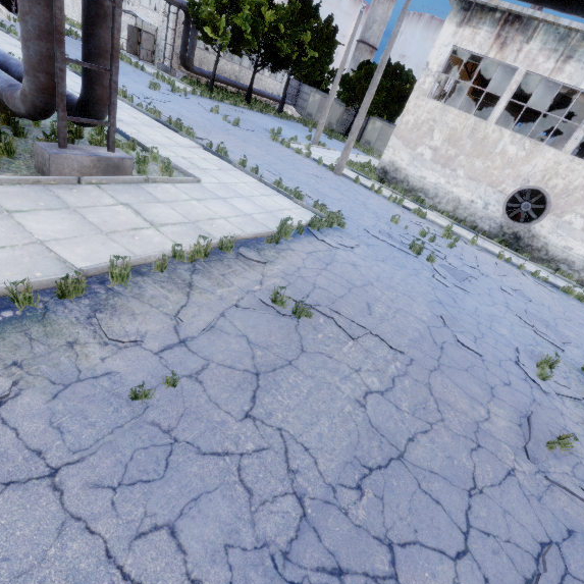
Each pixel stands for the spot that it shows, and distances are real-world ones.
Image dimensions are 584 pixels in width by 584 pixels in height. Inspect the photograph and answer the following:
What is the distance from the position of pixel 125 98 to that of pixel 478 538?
19.6 metres

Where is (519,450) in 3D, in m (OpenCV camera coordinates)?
(3.60, 2.52, 4.96)

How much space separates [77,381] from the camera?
3.53 metres

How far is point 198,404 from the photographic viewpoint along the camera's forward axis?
3782mm

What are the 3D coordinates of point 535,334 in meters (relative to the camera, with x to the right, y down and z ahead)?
(7.18, 1.27, 9.32)

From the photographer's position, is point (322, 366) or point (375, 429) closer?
point (375, 429)

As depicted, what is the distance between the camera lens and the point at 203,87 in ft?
95.5

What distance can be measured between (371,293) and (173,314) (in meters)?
4.70

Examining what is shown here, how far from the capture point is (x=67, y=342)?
3888 millimetres

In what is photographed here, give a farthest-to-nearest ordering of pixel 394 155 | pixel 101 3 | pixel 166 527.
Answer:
pixel 394 155
pixel 101 3
pixel 166 527

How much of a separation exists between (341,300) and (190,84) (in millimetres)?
29336

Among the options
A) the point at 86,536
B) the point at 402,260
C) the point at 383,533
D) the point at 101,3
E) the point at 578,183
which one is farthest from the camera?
the point at 578,183

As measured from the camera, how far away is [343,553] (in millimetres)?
2974

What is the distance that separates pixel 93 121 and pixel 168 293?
4.58 metres

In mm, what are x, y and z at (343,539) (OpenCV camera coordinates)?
(509, 2413, 3077)

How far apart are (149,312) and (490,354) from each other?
7.22 meters

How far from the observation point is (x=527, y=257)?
18.7m

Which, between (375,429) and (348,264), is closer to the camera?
(375,429)

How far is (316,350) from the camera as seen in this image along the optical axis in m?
5.32

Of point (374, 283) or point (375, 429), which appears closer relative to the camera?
point (375, 429)

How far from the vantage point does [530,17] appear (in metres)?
16.2

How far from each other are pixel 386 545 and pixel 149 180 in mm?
8922

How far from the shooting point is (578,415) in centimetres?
644
